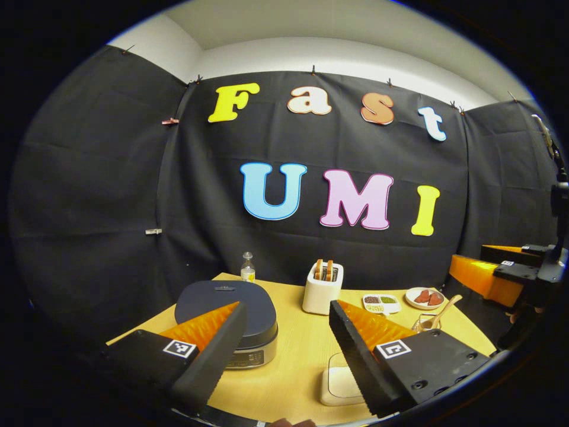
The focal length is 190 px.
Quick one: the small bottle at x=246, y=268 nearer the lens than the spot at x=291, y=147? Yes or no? Yes.
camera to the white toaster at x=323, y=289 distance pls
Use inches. 23.0 in.
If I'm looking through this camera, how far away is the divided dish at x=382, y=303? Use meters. 0.618 m.
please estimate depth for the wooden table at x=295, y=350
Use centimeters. 38.6 cm.
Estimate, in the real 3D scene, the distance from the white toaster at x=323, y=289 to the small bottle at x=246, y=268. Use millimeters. 354 mm.
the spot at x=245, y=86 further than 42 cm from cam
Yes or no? Yes.
